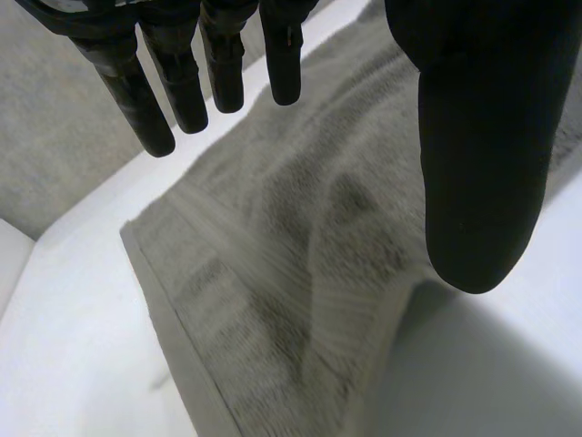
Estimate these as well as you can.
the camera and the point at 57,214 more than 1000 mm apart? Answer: No.
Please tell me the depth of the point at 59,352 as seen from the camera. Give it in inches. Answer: 14.4 in.
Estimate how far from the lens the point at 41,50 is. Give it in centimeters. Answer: 57.8 cm.
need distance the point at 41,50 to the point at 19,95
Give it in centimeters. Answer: 8.3 cm.
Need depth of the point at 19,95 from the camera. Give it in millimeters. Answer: 592 mm.
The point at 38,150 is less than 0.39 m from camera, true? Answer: No.
